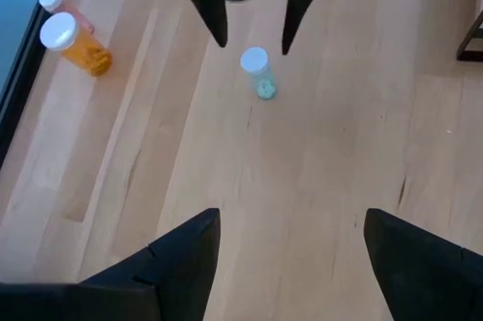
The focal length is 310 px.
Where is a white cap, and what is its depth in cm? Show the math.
Pixel: (61, 26)
Opposite edges: (45, 46), (73, 18)
Size in pixels = √((73 − 45)² + (46 − 18)²) = 40 px
Physical size ≈ 4.4 cm
Depth = focal length × physical size / size in pixels = 310 × 4.4 / 40 = 34.1 cm
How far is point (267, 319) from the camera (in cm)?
29.3
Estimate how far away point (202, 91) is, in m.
0.366
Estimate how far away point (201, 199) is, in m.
0.335
